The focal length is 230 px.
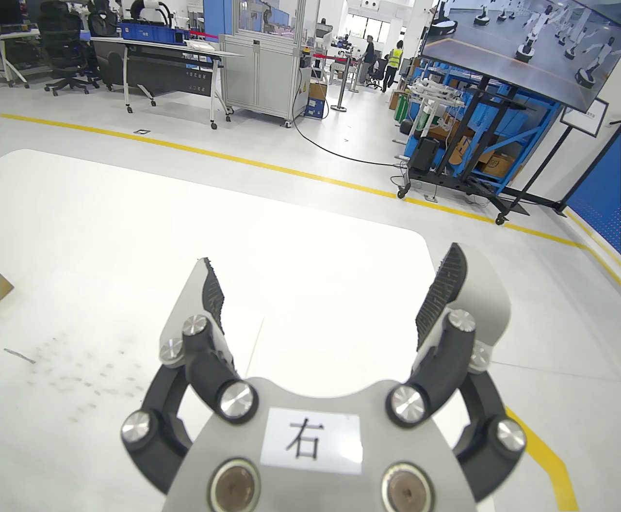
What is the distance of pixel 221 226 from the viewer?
423 millimetres

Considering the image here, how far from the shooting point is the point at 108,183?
44.8 cm

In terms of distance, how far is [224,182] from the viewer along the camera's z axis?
1.81 metres

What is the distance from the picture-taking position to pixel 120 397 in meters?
0.21

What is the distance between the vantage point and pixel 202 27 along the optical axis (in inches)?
210.44

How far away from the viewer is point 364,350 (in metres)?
0.30

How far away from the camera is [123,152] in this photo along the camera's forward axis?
6.201 feet

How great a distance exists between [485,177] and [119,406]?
3260 millimetres

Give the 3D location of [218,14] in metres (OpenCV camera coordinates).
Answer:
(-2.435, -5.720, 5.305)

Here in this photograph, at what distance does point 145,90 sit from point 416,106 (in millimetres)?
4069

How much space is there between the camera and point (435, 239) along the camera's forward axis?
1.73m

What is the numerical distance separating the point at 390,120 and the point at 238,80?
9.241 ft

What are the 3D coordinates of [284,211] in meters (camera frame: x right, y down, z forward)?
(-0.063, -0.068, 0.487)

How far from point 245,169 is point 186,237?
178.0 cm

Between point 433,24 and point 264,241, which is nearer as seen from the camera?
point 264,241

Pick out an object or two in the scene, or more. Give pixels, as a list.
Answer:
- thin metal key (19, 356)

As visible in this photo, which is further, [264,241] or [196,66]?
[196,66]

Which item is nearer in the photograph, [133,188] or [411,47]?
[133,188]
